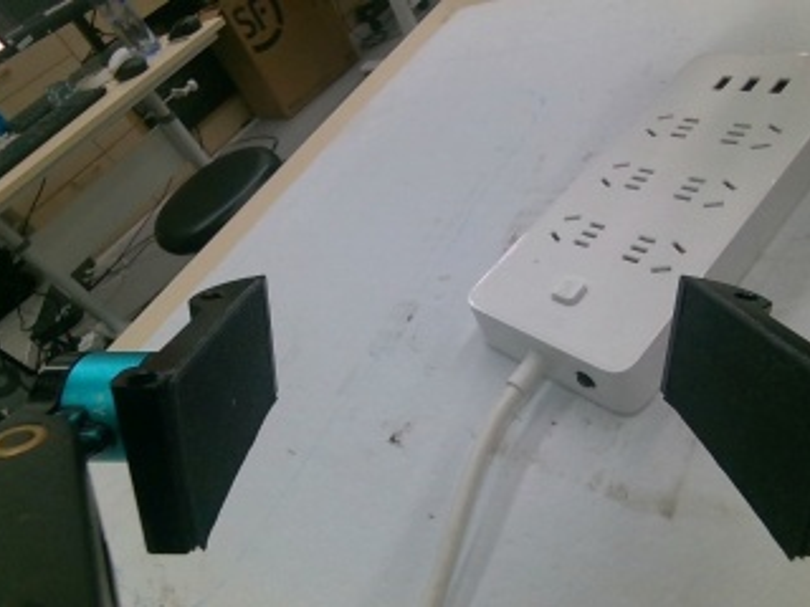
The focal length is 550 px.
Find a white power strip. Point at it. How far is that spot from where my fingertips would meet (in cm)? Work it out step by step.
Where the fingertips would meet: at (467, 340), depth ~ 11.4 cm
White power strip: at (674, 208), depth ~ 24.4 cm
Ahead = object depth - fingertip depth = 24.4 - 11.4 = 13.0 cm
Right of the fingertips ~ 10.4 cm
Down from the fingertips ~ -5.0 cm
Total distance = sqrt(ahead**2 + right**2 + down**2) = sqrt(13.0**2 + 10.4**2 + (-5.0)**2) = 17.4 cm
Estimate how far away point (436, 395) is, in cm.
26.5
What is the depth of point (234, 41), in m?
2.294
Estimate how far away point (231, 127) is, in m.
2.595
